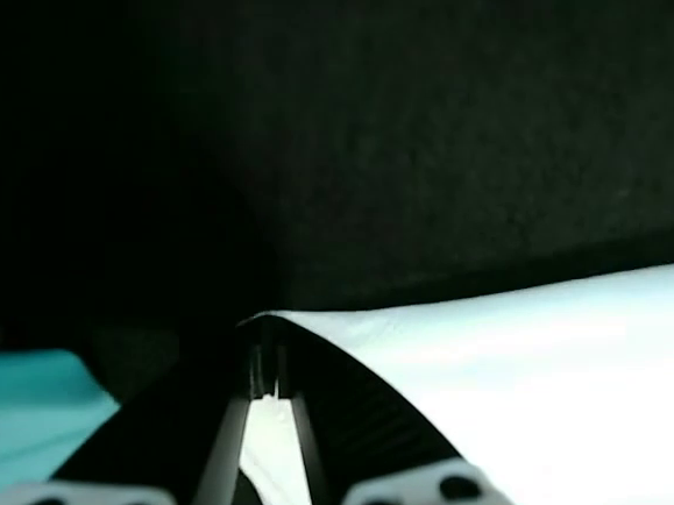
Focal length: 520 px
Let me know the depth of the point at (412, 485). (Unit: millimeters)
78mm or so.
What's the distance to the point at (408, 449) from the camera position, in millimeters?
89mm.
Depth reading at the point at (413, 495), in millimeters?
76mm.
